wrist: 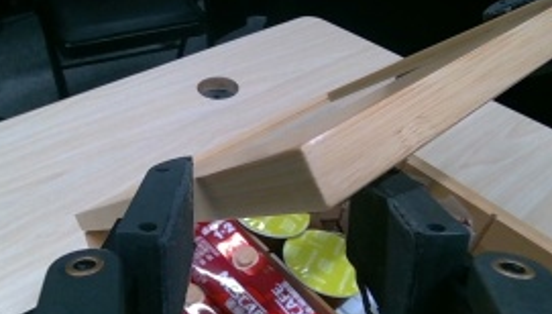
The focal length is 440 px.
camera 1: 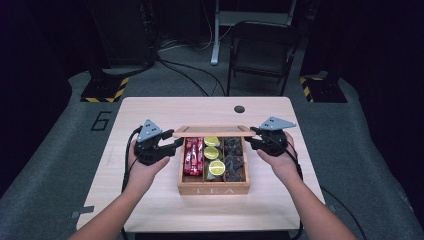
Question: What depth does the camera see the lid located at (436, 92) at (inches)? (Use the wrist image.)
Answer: 3.8 inches

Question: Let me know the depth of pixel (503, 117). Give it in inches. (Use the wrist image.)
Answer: 20.9 inches

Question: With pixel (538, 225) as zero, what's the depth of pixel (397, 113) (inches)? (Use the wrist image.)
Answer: -12.5 inches

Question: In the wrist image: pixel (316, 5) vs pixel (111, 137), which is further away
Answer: pixel (316, 5)

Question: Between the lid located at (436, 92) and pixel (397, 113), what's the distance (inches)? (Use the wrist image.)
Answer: 0.5 inches

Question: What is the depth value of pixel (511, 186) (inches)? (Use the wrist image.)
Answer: 17.4 inches

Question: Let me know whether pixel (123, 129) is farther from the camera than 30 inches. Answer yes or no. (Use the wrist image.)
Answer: no

